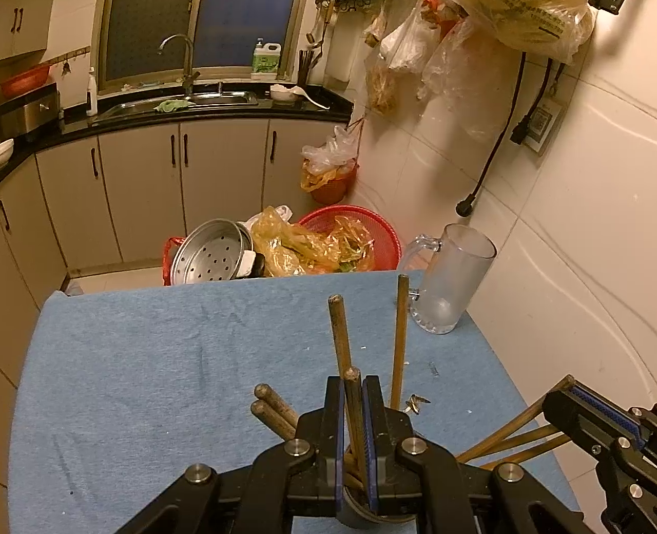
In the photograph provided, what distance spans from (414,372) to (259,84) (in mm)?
1648

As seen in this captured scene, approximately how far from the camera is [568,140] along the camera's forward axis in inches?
14.87

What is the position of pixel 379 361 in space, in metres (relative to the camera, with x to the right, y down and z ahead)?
(0.066, 0.121, 0.391)

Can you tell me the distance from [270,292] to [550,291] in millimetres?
464

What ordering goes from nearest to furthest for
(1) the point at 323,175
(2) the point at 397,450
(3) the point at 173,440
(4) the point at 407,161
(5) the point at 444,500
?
1. (5) the point at 444,500
2. (2) the point at 397,450
3. (3) the point at 173,440
4. (4) the point at 407,161
5. (1) the point at 323,175

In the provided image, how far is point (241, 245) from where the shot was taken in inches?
27.04

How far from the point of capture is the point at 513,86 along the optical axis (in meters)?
0.446

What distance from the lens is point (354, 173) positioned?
4.000 ft

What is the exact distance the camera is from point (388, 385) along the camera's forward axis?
1.186ft

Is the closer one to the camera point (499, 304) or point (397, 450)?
point (397, 450)

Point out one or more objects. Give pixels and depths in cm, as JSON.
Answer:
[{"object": "blue cloth", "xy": [143, 363], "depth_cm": 32.4}]

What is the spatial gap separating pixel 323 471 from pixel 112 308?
43.8 centimetres

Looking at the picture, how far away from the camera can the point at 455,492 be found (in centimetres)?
5.3

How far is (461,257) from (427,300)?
0.301ft

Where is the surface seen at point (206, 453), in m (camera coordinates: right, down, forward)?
(-0.127, 0.183, 0.260)

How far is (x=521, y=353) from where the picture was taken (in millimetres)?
496

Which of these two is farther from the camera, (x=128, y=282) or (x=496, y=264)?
(x=128, y=282)

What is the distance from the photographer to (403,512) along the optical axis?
0.190 ft
